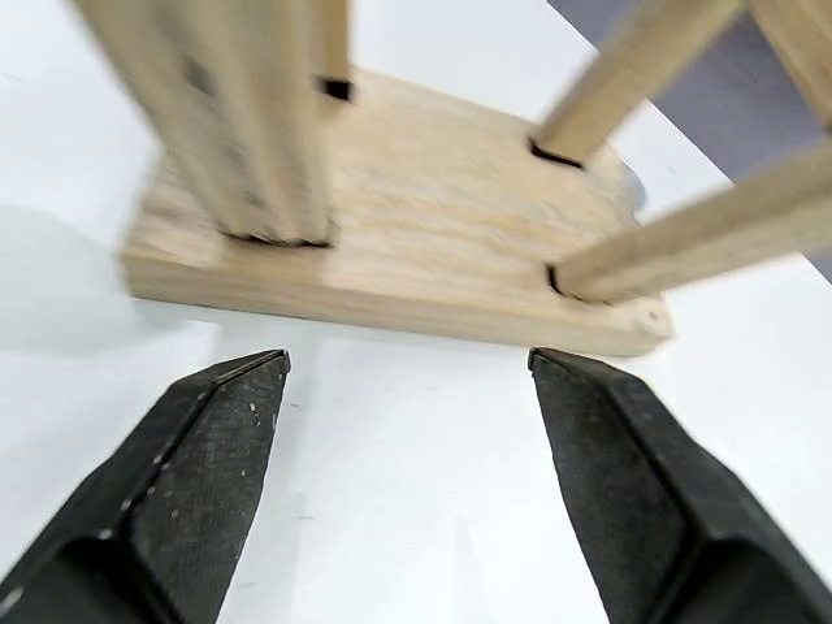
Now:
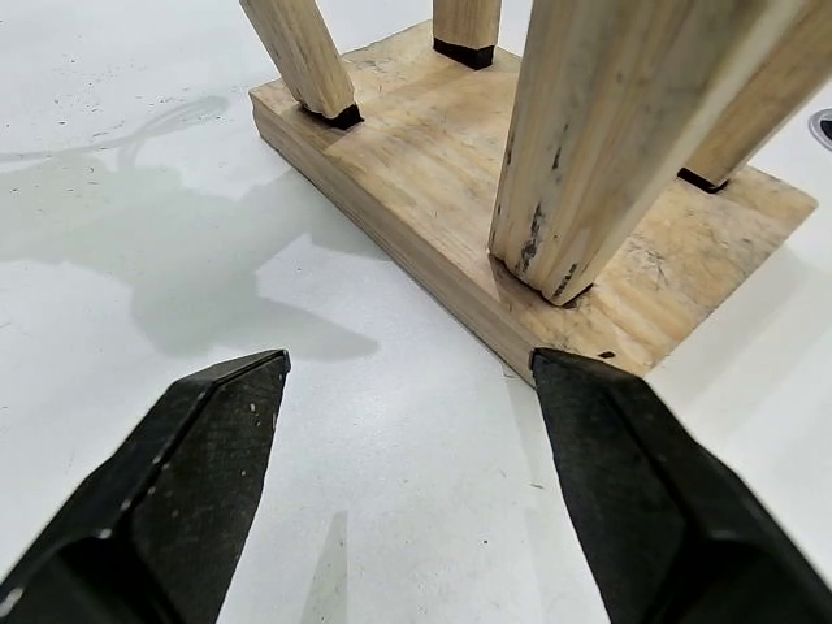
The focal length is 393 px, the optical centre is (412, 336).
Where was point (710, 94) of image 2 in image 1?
moved
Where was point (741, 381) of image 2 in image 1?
[487, 407]
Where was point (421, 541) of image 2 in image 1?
hidden
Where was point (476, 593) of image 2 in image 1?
out of view
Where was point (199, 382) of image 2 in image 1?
on the gripper
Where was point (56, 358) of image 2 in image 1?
out of view
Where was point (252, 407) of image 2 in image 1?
on the gripper
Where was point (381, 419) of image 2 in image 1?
hidden
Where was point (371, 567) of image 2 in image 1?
out of view
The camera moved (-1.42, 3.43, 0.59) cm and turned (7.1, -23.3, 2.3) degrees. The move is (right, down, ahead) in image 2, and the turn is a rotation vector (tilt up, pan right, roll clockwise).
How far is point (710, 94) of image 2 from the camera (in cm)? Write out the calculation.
Match in image 1: it moved, so can't triangulate
Depth by eye: about 6.6 cm
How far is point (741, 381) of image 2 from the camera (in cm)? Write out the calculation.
Match in image 1: (487, 407)
Lens distortion: small
With the camera's turn undone = (487, 407) rotated by (-7.1, 23.3, -2.3) degrees = (690, 471)
Parallax in y = 471 - 381 = 90 px
Pixels from centre = 471 - 336 = 135 px
Depth = (focal length * move down - pixels from centre * move ahead) / parallax = (393 * 3.43 - 135 * 0.59) / 90 = (1347.99 - 79.65) / 90 = 1268.34 / 90 = 14.1 cm
